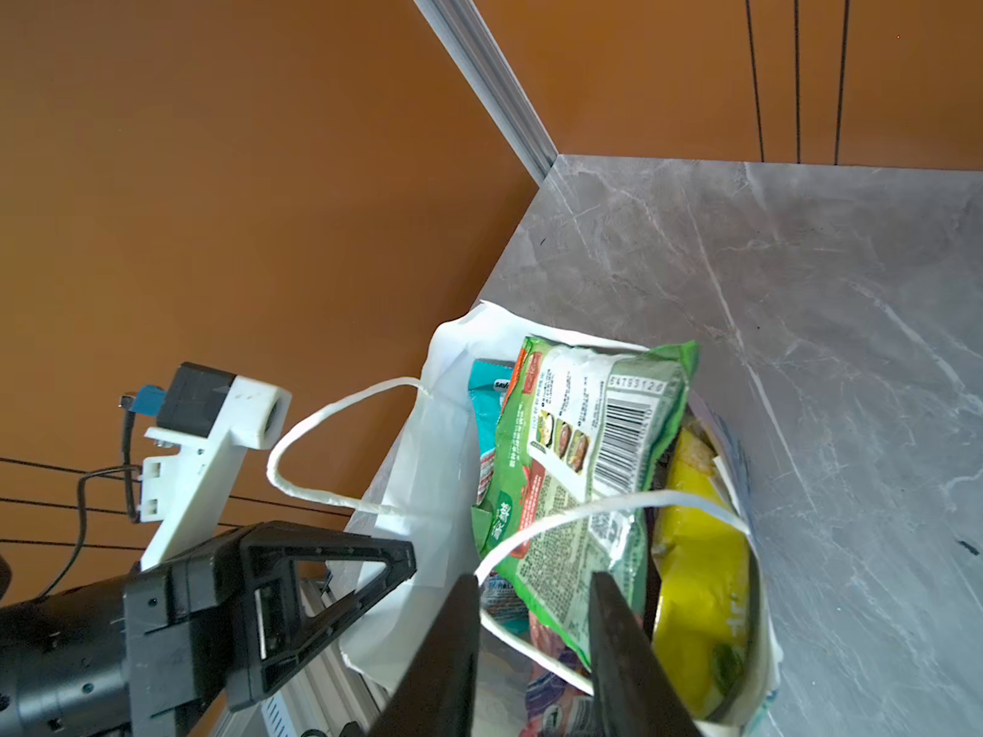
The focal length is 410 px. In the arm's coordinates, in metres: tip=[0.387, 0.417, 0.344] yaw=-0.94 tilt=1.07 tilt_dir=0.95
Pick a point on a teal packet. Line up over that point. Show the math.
Teal packet: pixel (486, 409)
Spot straight below the gripper: (737, 611)
Gap right in the image ≈ -0.101 m
Gap up in the image ≈ 0.107 m
Image right, in the arm's axes = (cos(yaw), sin(yaw)) = (cos(-0.94), sin(-0.94)) = (0.590, -0.808)
Image up, in the arm's axes = (-sin(yaw), cos(yaw)) = (0.808, 0.590)
Move = gap right × image right + gap up × image up = -0.101 × (0.590, -0.808) + 0.107 × (0.808, 0.590) = (0.027, 0.145) m
Target = tip + move = (0.387, 0.417) + (0.027, 0.145) = (0.414, 0.562) m
Distance to move = √(0.027² + 0.145²) = 0.147 m
Lined up before moving (within 0.02 m)? 0.147 ≥ 0.02, so no
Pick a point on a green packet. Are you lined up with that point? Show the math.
Green packet: pixel (582, 459)
Spot straight below the gripper: (737, 611)
Gap right in the image ≈ -0.020 m
Gap up in the image ≈ 0.054 m
Image right, in the arm's axes = (cos(yaw), sin(yaw)) = (cos(-0.94), sin(-0.94)) = (0.590, -0.808)
Image up, in the arm's axes = (-sin(yaw), cos(yaw)) = (0.808, 0.590)
Move = gap right × image right + gap up × image up = -0.020 × (0.590, -0.808) + 0.054 × (0.808, 0.590) = (0.032, 0.048) m
Target = tip + move = (0.387, 0.417) + (0.032, 0.048) = (0.419, 0.465) m
Distance to move = √(0.032² + 0.048²) = 0.058 m
Lined up (within 0.02 m)? 0.058 ≥ 0.02, so no
